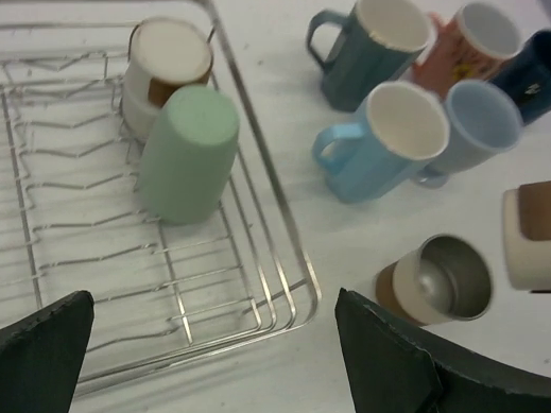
[request] If the gripper picked up the pale blue-grey cup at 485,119, would it bring it closer to the camera or farther from the camera to place it at the pale green tumbler?
Options: farther | closer
[reply] closer
[request] With respect to the mug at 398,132, is the rack at 16,212 on the right or the left as seen in the photo?
Options: right | left
[reply] left
[request] Compared to the pale green tumbler, does the pale blue-grey cup lie to the left or the right in this wrist-camera image?
Options: left | right
[reply] right
[request] Which direction in the image, down or up, should the pale green tumbler be moved toward the rack at 16,212?
Options: up | down
[reply] down
[request] From this view, does the pale green tumbler appear narrower than 1.3 inches?
Options: Yes | No
[reply] No
[request] Is the mug wider than 7 inches across?
Options: Yes | No
[reply] No
[request] If the rack at 16,212 were slid to the pale blue-grey cup, which way would it move in the image, down or up?
Options: up | down
[reply] up
